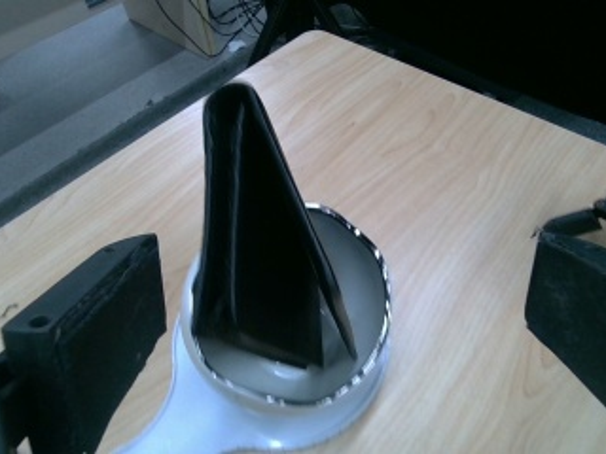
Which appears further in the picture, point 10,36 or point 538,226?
point 10,36

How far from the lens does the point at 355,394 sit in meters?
0.289

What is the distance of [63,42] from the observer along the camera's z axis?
5.618 ft

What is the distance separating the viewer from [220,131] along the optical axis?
15.3 cm

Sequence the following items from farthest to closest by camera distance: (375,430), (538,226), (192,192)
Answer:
1. (192,192)
2. (538,226)
3. (375,430)

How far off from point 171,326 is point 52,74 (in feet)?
5.442

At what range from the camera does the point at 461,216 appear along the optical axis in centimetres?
39.1

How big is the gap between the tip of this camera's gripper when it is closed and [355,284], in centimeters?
18.6

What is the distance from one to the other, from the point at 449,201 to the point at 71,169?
1237 mm

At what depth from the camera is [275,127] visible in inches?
18.87

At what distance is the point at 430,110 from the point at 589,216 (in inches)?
8.23

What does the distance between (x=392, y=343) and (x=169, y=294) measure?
0.633 feet

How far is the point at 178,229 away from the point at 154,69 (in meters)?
1.384

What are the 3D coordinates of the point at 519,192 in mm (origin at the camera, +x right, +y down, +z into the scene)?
(214, -35, 405)

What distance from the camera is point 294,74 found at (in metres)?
0.540

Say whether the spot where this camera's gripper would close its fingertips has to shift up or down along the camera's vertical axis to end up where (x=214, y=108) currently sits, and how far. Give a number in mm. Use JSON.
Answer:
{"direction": "up", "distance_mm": 52}

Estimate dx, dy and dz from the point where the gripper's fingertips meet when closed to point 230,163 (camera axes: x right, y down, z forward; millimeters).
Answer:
(-36, -31, 39)

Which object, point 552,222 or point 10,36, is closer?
point 552,222

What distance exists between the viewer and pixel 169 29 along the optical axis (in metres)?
1.638

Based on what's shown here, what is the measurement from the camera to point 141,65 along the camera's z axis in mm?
1584

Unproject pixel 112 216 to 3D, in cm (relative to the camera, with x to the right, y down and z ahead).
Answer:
(-19.2, -1.1, 41.3)

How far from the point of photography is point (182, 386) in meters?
0.298

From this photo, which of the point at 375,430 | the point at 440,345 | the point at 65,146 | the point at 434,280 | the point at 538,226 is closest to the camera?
the point at 375,430

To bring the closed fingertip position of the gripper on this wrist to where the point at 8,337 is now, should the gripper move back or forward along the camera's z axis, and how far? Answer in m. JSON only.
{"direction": "back", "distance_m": 0.054}

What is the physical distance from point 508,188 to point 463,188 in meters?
0.045

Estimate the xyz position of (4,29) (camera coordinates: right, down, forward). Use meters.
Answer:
(-0.793, -0.526, 1.080)

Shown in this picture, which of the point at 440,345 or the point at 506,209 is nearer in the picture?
the point at 440,345
